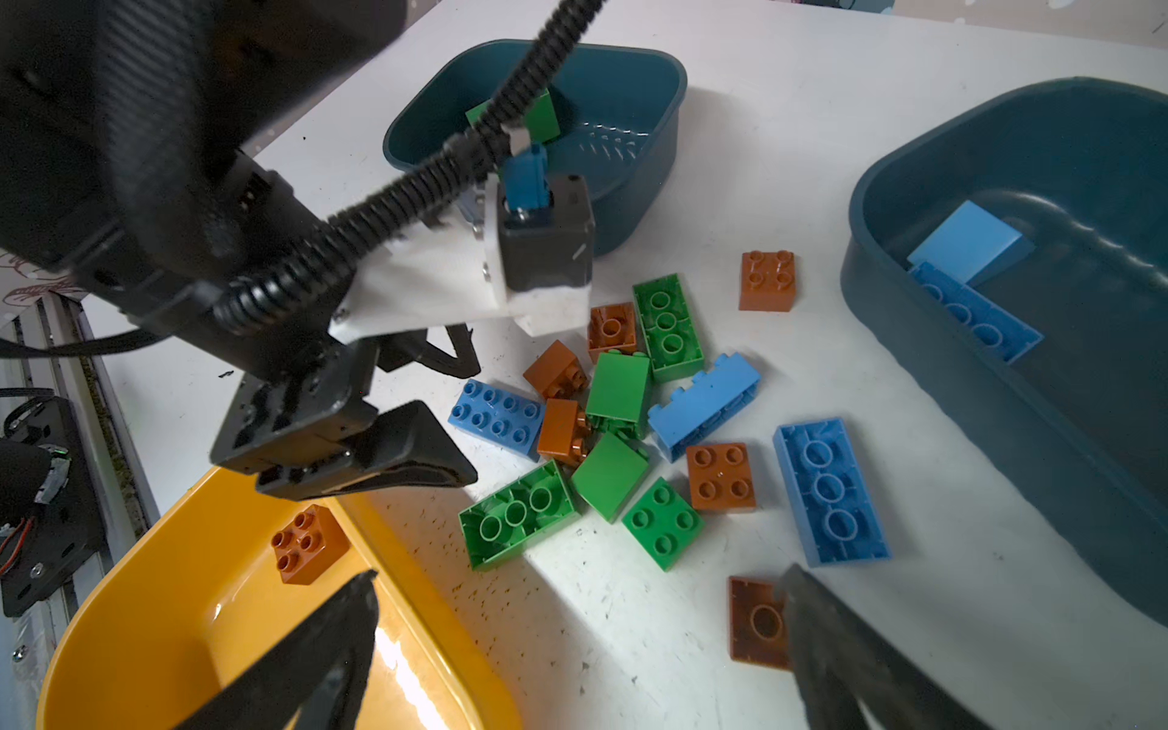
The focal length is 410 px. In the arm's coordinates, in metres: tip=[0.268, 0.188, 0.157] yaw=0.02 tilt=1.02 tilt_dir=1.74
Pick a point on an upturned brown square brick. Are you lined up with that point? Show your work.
Upturned brown square brick: at (755, 622)
Going straight down, the gripper lands at: (644, 605)
Offset right in the image ~ 0.051 m
Offset up in the image ~ -0.008 m
Image right, in the arm's axes = (cos(yaw), sin(yaw)) = (cos(0.02), sin(0.02)) = (1.000, 0.020)
Image up, in the arm's axes = (-sin(yaw), cos(yaw)) = (-0.020, 1.000)
Move = offset right * image right + offset up * image up = 0.051 * (1.000, 0.020) + (-0.008) * (-0.020, 1.000) = (0.051, -0.007) m
Goal = tip + move = (0.268, 0.188) + (0.051, -0.007) = (0.319, 0.181) m
Length of the move = sqrt(0.051**2 + (-0.007)**2) = 0.051 m
Lined up (within 0.02 m)? 0.051 >= 0.02, so no
